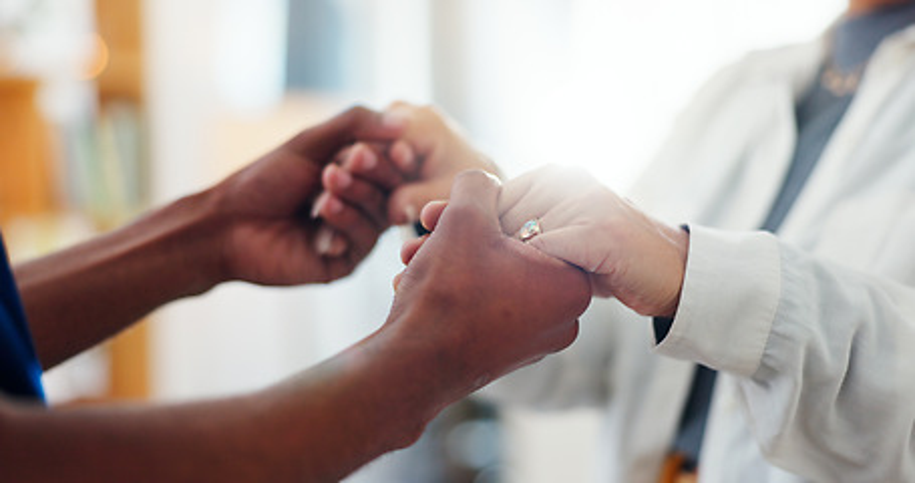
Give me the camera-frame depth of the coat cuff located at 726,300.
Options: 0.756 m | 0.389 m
0.756 m

